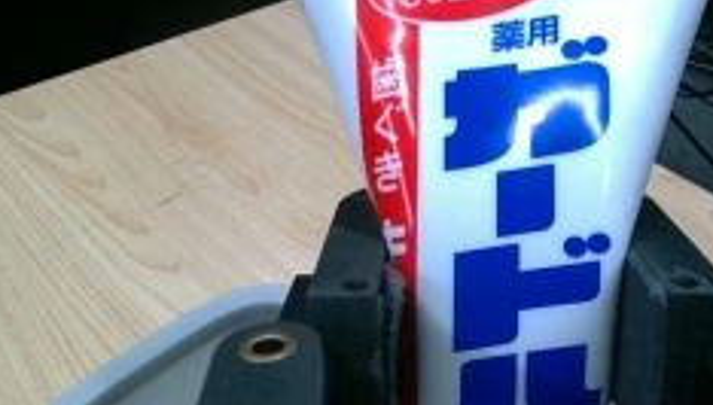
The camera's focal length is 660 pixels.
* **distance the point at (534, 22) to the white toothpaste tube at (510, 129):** 1.2 centimetres
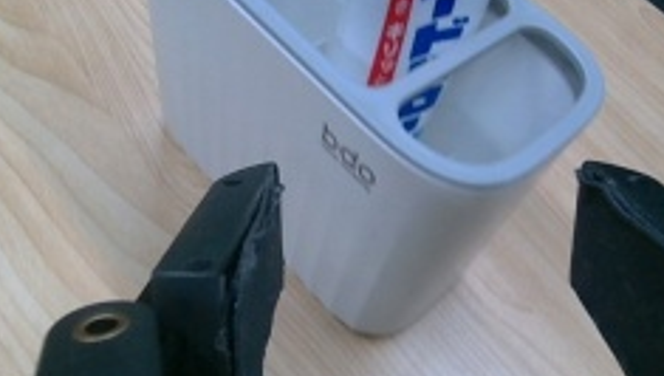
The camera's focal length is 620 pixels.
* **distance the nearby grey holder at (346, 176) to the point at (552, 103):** 6.8 centimetres
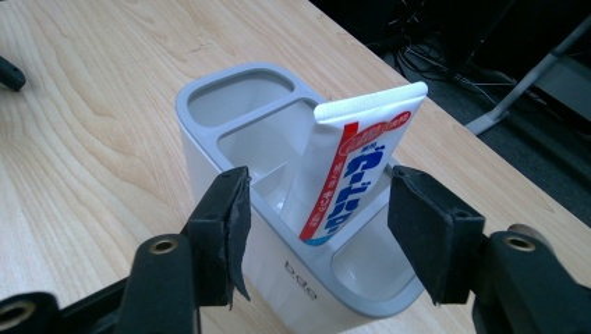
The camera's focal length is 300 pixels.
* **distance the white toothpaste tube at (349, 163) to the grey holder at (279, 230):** 4.3 centimetres
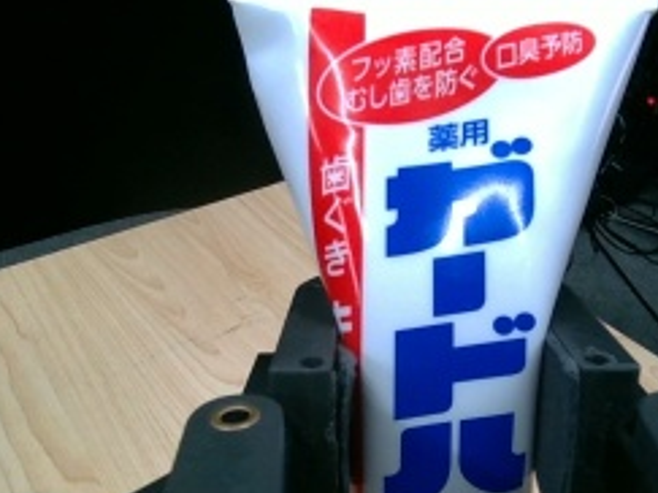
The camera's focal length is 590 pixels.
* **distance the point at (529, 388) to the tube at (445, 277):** 2.1 centimetres
